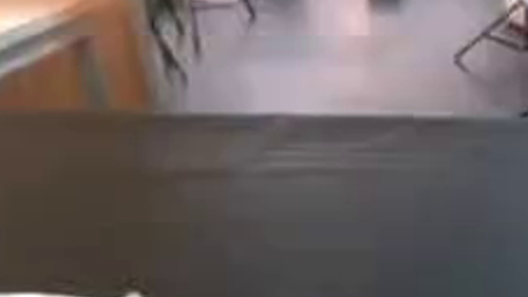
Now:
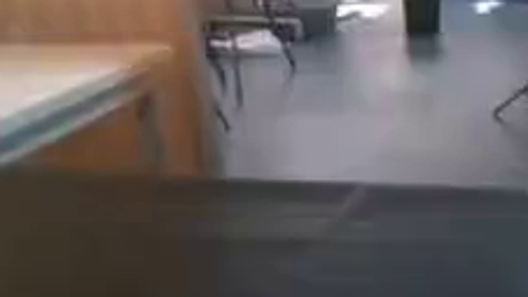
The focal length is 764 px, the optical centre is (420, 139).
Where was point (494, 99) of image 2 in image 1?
[455, 44]
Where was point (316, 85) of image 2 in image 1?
[277, 35]
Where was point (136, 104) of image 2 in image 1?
[75, 47]
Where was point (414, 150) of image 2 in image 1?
[374, 97]
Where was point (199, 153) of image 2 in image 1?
[144, 96]
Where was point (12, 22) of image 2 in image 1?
out of view
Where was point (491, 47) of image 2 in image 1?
out of view
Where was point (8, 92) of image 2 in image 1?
out of view
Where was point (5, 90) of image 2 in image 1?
out of view
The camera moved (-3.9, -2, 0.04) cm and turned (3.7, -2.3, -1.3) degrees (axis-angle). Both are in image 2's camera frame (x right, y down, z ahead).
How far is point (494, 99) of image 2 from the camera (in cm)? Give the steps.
Match in image 1: (455, 44)
Lens distortion: small
Corrected for the turn = (455, 44) rotated by (-3.7, 2.3, 1.3) degrees = (487, 95)
Disparity in x = 487 - 494 = -7 px, too small to triangulate
Depth: about 388.9 cm
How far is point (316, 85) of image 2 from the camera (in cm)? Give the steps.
Match in image 1: (277, 35)
Lens distortion: small
Corrected for the turn = (277, 35) rotated by (-3.7, 2.3, 1.3) degrees = (311, 83)
Disparity in x = 311 - 316 = -5 px, too small to triangulate
Depth: about 431.3 cm
